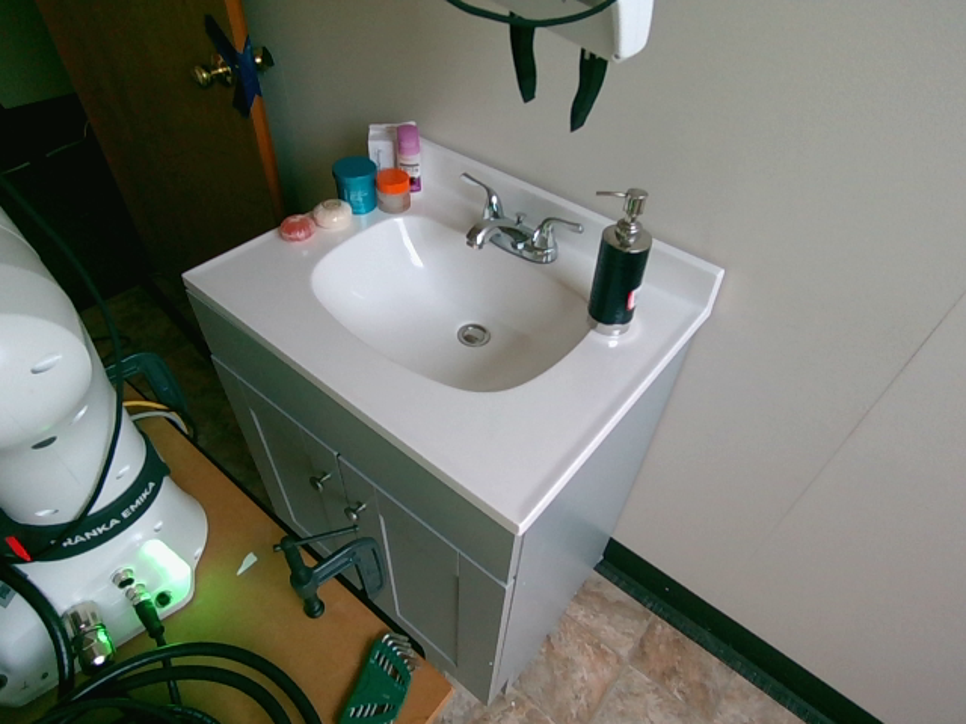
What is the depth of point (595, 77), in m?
0.59
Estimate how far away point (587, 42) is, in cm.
55.3
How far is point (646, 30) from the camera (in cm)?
53.2
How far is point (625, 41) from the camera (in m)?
0.52
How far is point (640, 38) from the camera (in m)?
0.53
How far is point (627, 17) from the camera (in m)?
0.51
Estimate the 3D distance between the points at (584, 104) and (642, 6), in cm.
11.6
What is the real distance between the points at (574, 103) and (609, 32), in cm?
9.5
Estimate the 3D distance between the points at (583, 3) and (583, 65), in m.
0.06
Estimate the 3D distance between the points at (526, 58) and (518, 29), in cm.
3.2
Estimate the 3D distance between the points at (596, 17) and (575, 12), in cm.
2.6
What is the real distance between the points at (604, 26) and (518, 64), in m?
0.14
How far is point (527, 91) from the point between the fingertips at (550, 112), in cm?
4.1
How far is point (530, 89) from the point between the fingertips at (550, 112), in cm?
4.1
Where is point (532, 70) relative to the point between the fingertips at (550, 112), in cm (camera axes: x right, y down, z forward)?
-2.1, -4.6, -0.4
